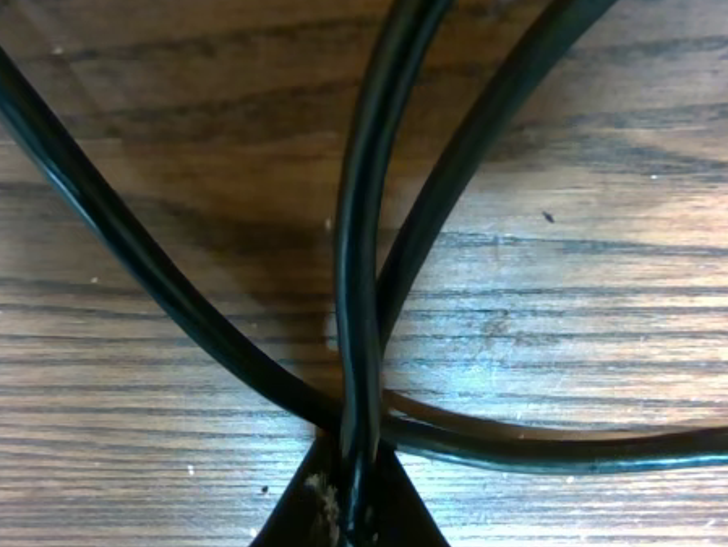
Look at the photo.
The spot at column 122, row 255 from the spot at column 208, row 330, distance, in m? about 0.016 m
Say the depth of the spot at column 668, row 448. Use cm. about 9.4 cm
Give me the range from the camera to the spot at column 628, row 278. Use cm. about 7.5 cm
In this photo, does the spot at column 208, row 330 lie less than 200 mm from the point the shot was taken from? yes
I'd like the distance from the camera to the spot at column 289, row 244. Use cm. about 7.2 cm
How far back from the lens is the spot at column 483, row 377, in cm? about 8.6 cm
